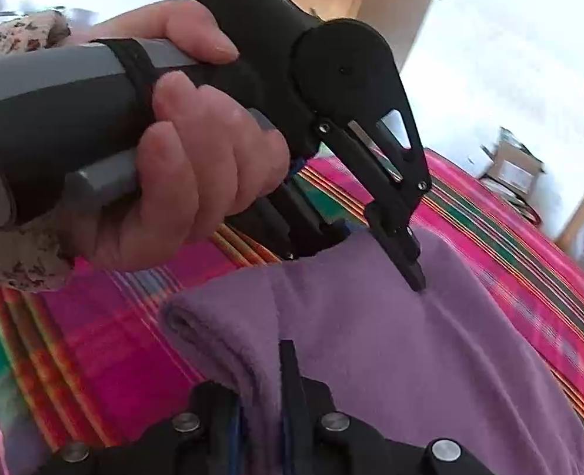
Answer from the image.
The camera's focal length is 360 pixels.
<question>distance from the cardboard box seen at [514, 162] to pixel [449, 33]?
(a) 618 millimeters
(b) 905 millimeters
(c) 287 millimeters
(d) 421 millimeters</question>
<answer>(a)</answer>
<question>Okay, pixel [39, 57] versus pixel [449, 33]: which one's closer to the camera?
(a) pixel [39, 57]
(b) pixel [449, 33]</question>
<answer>(a)</answer>
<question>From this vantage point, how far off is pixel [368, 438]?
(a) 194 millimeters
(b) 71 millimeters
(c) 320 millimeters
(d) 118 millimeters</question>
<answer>(b)</answer>
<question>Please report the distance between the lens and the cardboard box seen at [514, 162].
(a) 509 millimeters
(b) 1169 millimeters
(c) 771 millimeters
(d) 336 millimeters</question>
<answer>(b)</answer>
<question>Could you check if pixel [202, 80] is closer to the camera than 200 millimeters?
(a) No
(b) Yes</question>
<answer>(b)</answer>
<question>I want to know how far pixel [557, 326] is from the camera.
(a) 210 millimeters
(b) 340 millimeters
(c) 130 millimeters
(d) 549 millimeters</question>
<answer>(b)</answer>
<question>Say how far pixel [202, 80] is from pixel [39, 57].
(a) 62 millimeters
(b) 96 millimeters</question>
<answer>(a)</answer>
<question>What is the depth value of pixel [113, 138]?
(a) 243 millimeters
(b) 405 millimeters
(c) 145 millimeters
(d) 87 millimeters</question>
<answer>(d)</answer>
